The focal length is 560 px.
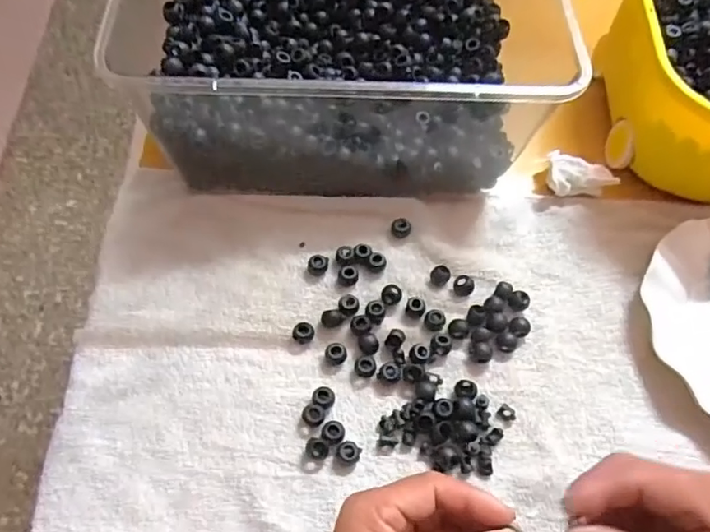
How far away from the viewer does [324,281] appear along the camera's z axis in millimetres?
429

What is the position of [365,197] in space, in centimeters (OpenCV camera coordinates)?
(0.9, -5.6, 46.5)

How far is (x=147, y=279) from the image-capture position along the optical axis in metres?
0.424

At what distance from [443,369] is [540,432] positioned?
7.8 cm

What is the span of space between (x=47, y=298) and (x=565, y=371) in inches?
34.67

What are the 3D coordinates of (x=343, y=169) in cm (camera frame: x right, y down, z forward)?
(-0.9, -7.3, 43.2)

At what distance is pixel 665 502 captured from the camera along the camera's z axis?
260 millimetres

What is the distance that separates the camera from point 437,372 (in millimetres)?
398

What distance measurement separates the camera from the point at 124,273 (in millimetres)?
424

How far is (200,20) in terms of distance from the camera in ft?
1.486

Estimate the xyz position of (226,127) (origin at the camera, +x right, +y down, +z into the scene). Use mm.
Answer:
(-89, -95, 389)

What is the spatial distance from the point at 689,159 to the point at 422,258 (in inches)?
8.71

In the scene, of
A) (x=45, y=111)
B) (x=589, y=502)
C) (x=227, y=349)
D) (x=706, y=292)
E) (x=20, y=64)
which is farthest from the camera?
(x=20, y=64)

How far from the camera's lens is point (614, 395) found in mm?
399

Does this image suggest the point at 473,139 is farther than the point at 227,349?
Yes

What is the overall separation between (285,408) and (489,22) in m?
0.355

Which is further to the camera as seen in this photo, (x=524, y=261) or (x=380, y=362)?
(x=524, y=261)

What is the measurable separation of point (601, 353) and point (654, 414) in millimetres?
53

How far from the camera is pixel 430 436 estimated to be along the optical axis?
0.366m

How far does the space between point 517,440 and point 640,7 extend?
0.354 meters

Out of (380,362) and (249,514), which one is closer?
(249,514)

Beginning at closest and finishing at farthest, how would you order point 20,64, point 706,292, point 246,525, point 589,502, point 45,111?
1. point 589,502
2. point 246,525
3. point 706,292
4. point 45,111
5. point 20,64

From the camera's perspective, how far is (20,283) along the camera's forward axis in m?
0.955
